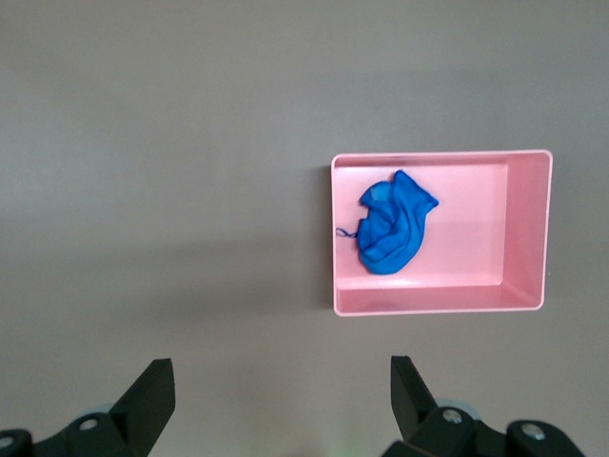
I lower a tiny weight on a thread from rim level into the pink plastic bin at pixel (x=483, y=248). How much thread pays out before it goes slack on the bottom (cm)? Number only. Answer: 9
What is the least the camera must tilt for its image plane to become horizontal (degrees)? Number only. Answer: 8
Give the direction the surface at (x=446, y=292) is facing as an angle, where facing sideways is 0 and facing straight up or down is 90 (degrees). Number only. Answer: 9
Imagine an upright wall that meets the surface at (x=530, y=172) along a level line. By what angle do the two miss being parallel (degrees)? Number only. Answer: 5
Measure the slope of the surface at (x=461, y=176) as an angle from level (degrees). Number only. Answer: 1
